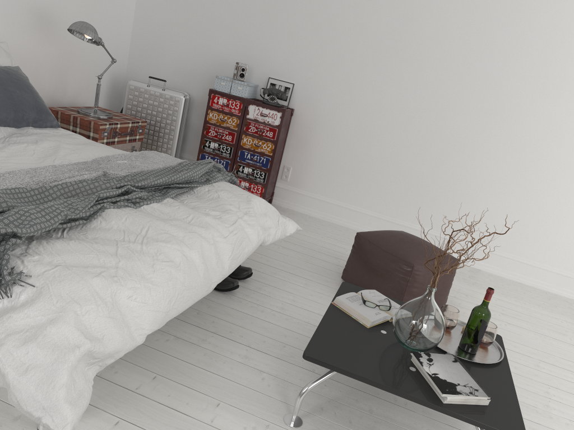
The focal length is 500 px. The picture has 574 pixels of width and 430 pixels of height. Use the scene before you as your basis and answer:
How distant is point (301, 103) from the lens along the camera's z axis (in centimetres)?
460

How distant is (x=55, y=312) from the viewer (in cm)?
144

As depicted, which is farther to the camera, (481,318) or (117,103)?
(117,103)

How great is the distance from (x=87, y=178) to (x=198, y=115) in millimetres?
2690

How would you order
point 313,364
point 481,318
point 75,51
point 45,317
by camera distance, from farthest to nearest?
point 75,51, point 313,364, point 481,318, point 45,317

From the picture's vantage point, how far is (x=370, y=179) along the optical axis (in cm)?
457

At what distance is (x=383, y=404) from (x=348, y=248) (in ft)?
6.59

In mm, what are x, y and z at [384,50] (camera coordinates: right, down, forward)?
(840, -1422, 4295)

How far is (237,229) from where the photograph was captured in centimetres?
252

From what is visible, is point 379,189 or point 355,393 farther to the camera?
point 379,189

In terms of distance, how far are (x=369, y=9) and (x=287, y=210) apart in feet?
6.31

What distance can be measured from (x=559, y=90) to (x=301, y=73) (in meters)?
2.14

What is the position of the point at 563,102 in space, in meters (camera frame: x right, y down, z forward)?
(2.22, -0.90, 3.98)

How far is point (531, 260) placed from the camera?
14.1 ft

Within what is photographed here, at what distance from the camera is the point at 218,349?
7.57 feet

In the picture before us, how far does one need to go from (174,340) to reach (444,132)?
120 inches

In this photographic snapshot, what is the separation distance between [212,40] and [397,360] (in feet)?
12.2

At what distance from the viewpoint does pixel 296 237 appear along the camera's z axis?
407 centimetres

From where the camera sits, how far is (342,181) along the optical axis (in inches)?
183

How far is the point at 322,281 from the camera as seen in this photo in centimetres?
333

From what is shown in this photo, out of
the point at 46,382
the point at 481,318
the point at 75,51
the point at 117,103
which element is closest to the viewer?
the point at 46,382

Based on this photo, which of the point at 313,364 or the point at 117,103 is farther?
the point at 117,103

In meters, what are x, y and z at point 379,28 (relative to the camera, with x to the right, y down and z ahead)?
(0.79, -1.60, 4.27)
